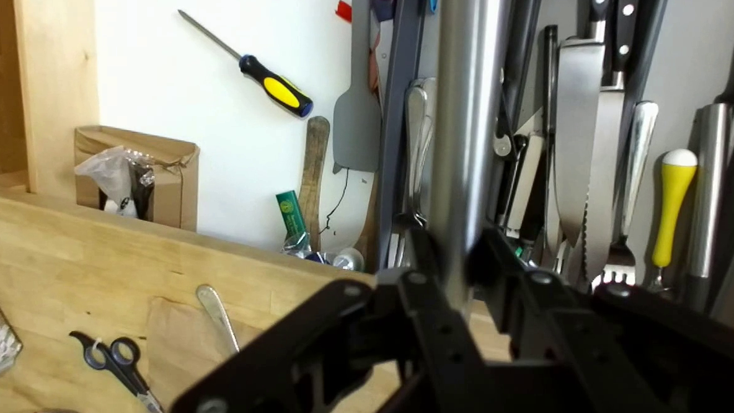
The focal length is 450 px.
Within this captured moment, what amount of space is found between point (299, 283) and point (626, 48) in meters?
0.36

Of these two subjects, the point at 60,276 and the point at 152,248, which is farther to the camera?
the point at 60,276

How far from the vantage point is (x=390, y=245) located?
19.81 inches

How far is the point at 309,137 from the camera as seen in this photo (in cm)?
53.1

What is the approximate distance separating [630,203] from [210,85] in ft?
1.57

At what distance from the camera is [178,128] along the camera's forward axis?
0.57 m

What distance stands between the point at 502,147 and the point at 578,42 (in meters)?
0.11

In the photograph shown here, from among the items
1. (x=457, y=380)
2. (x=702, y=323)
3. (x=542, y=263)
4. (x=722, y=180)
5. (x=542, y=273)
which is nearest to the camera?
(x=457, y=380)

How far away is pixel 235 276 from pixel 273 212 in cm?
19.4

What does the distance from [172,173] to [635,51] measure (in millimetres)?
501

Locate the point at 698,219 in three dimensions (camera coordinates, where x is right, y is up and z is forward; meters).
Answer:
(0.305, -0.012, 0.419)

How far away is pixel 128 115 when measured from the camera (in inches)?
23.01

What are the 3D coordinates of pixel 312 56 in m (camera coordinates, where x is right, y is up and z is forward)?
(-0.061, 0.166, 0.507)

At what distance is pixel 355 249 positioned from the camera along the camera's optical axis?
53.9 centimetres

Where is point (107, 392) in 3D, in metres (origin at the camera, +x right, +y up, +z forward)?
(-0.259, -0.186, 0.453)

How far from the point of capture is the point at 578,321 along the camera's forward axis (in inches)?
3.92

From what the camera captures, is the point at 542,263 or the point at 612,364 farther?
the point at 542,263

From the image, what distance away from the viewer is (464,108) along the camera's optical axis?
0.445 feet

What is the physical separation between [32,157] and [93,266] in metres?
0.20

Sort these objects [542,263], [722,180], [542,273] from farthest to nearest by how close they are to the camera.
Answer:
[542,263]
[722,180]
[542,273]

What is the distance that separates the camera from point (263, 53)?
519mm

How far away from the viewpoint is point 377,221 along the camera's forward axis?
49.6 cm

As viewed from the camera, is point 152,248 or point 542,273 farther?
point 152,248
